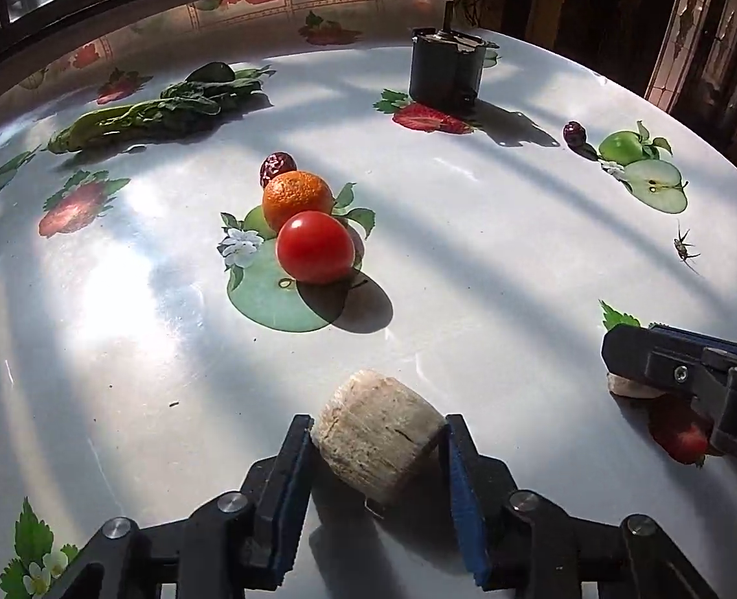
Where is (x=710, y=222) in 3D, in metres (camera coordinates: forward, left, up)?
(0.201, -0.241, 0.059)

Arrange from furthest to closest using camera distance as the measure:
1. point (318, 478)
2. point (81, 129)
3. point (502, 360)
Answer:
point (81, 129)
point (502, 360)
point (318, 478)

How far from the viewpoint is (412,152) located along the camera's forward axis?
239 millimetres

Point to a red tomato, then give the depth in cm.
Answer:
(314, 247), 15.0 cm

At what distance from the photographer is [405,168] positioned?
0.740 ft

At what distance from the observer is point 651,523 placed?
0.059 metres

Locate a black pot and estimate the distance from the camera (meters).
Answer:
[447, 69], 0.260 meters

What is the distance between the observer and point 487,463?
0.090 metres

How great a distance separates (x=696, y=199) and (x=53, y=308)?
0.411 m

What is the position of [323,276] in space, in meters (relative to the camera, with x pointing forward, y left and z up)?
(0.155, 0.018, 0.009)

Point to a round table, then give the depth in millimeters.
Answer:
[510, 286], 168 millimeters

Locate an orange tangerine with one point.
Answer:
(298, 200)

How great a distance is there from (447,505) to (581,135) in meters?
0.273

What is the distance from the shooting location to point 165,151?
245mm

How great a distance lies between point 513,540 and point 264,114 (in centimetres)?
30.3

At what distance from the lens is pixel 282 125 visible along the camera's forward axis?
0.262m

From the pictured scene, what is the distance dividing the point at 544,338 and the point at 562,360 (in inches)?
0.46

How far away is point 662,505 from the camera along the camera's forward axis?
103 mm

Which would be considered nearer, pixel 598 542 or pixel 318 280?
pixel 598 542

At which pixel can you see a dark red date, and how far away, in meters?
(277, 166), 0.195 meters

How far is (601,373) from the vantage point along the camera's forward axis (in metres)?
0.140

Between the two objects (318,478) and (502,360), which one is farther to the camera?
(502,360)
